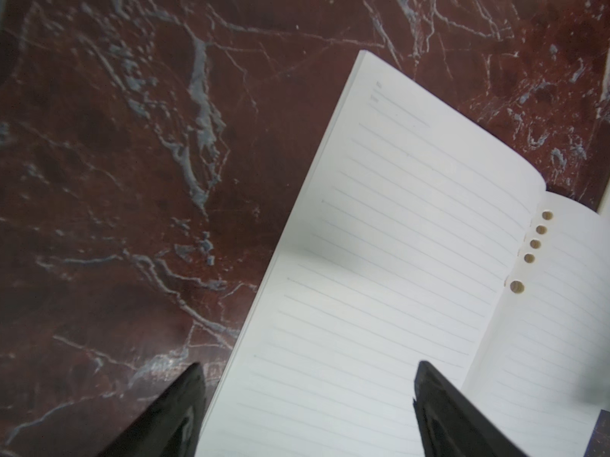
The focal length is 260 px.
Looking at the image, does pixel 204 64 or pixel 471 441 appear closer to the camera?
pixel 471 441

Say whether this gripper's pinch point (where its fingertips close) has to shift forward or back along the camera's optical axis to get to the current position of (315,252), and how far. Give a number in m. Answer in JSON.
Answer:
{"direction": "forward", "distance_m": 0.036}

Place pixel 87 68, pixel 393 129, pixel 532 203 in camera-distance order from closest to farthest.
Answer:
1. pixel 87 68
2. pixel 393 129
3. pixel 532 203

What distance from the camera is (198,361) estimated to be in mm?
124

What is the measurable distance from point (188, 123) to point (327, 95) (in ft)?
0.213

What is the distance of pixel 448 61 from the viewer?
5.43 inches

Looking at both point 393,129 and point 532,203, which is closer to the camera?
point 393,129

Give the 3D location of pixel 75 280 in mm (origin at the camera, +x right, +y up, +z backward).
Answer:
(-95, -20, -107)

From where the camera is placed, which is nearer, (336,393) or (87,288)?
(87,288)

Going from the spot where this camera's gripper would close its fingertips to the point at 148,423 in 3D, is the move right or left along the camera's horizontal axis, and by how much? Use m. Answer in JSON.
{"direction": "left", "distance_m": 0.043}

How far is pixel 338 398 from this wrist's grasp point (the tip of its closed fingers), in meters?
0.067

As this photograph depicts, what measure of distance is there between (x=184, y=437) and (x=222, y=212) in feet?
0.256

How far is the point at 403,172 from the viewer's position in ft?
0.452

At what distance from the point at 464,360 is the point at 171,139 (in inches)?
8.20

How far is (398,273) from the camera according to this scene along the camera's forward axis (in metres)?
0.146

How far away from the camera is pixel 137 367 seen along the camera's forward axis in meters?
0.117

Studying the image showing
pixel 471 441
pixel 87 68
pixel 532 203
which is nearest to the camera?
pixel 471 441

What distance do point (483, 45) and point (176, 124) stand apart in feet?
0.551

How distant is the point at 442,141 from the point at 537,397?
197 millimetres

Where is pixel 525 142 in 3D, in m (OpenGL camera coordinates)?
(0.140, 0.051, -0.159)

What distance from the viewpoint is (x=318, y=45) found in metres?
0.119

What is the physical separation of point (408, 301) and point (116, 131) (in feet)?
0.537

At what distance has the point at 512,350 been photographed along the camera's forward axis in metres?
0.176

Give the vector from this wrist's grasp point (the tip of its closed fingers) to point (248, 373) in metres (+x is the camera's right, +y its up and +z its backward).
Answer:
(-0.030, -0.019, -0.035)

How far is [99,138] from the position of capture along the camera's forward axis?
0.103 metres

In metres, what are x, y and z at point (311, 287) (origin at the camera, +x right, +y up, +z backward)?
(0.003, -0.029, -0.133)

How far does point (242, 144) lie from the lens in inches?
4.59
